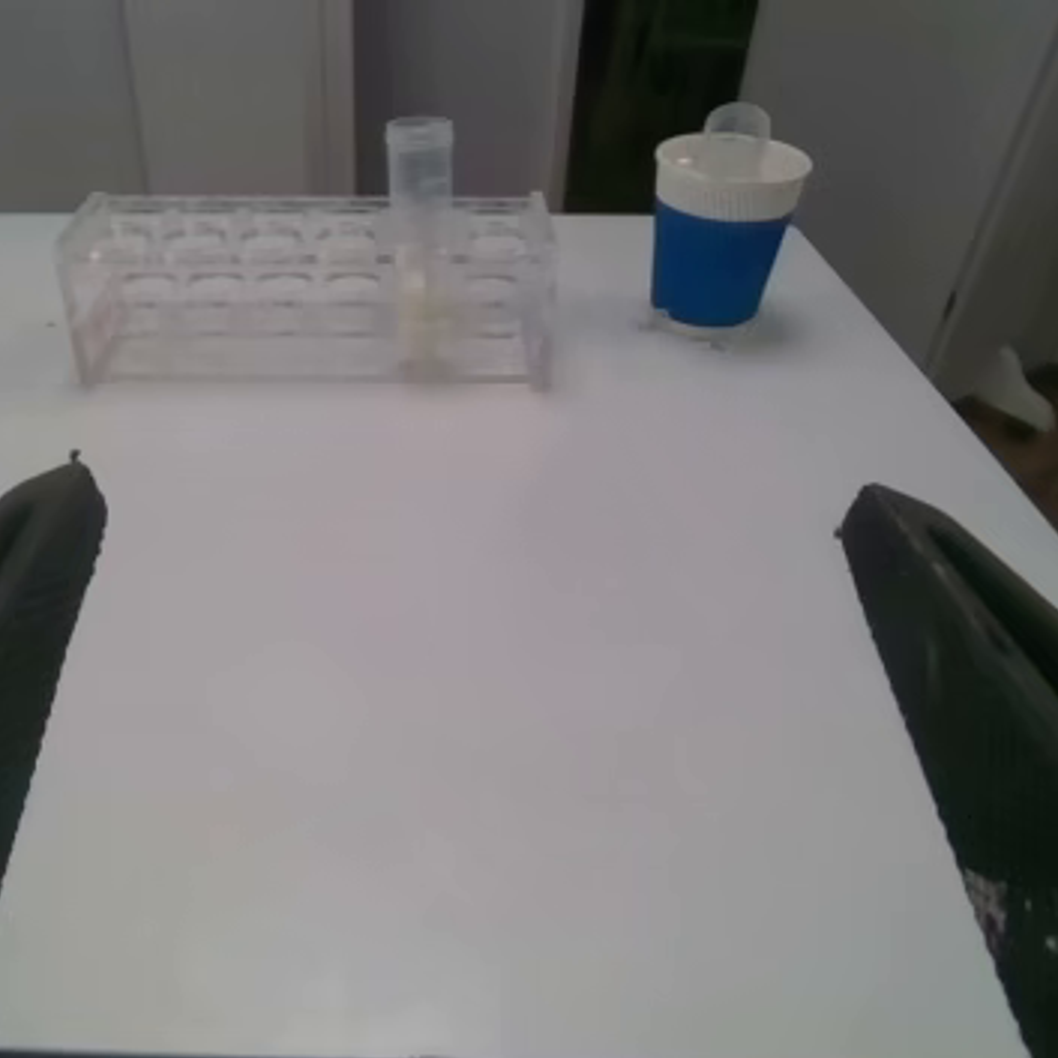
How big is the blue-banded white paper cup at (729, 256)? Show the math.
True span: about 9.5 cm
Edge pixels: (726, 323), (735, 135)
Span in pixels = sqrt((735 - 726)^2 + (323 - 135)^2) = 188 px
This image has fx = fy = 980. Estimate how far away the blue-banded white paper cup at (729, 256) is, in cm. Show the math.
Depth = focal length * true span / span in pixels = 980 * 9.5 / 188 = 49.5 cm
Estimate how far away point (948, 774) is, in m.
0.09
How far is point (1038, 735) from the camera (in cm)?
8.1
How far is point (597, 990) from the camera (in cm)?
25.5
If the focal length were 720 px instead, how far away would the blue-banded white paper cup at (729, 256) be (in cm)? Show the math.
Depth = focal length * true span / span in pixels = 720 * 9.5 / 188 = 36.4 cm
